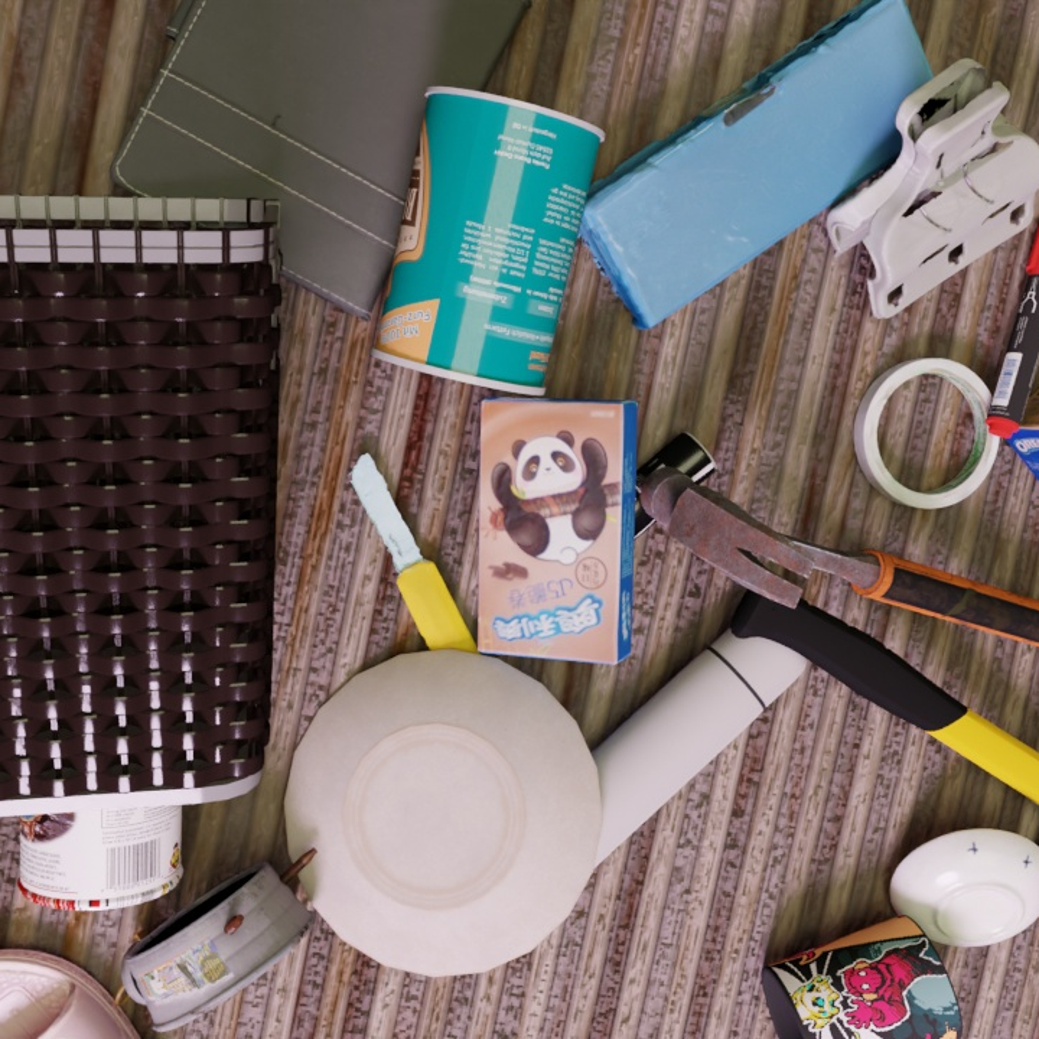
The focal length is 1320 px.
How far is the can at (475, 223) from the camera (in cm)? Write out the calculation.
Endpoints: (518, 101), (452, 380)
True size ≈ 15.7 cm
Apparent size = sqrt((518 - 452)^2 + (380 - 101)^2) = 287 px
Depth = focal length * true size / apparent size = 1320 * 15.7 / 287 = 72.2 cm
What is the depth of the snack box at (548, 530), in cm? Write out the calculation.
Endpoints: (559, 399), (553, 660)
True size ≈ 15.2 cm
Apparent size = sqrt((559 - 553)^2 + (660 - 399)^2) = 261 px
Depth = focal length * true size / apparent size = 1320 * 15.2 / 261 = 76.9 cm
